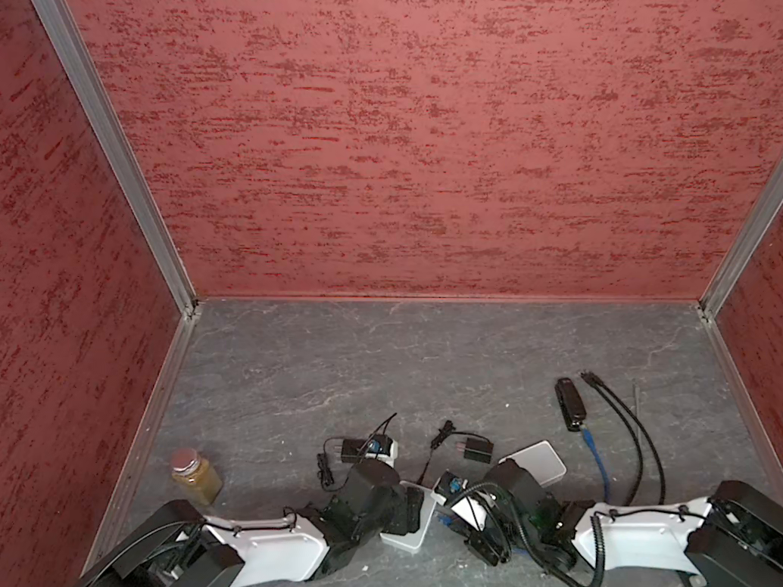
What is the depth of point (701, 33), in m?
0.840
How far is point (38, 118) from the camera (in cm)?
79.5
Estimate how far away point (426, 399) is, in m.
1.072
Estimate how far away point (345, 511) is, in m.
0.710
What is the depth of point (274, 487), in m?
0.947
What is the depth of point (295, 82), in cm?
89.4
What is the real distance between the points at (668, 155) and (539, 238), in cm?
27.7
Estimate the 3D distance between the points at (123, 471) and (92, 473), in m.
0.090
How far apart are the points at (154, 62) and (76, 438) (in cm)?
61.5
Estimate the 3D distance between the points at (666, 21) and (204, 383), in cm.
102.1
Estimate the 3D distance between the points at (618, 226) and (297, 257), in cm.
67.4
